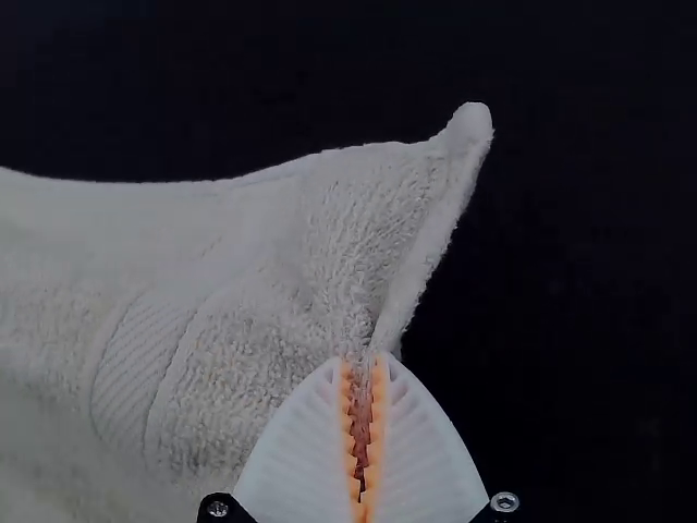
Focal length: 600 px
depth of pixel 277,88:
11.5 inches
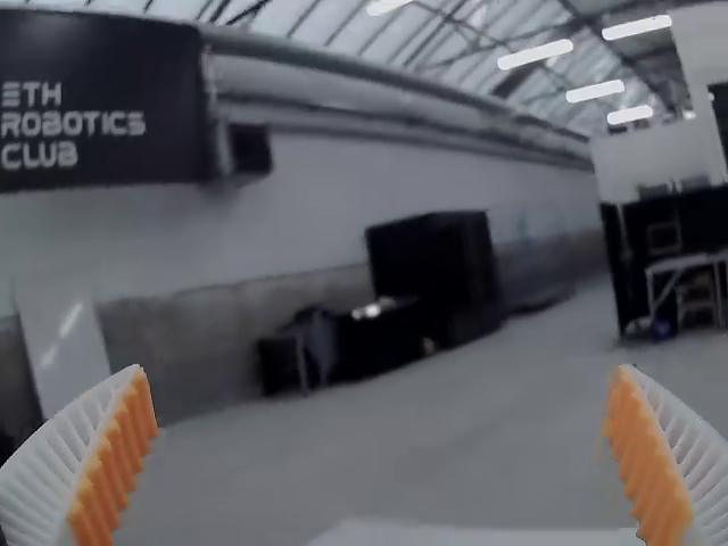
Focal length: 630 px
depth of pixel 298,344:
155.6 inches
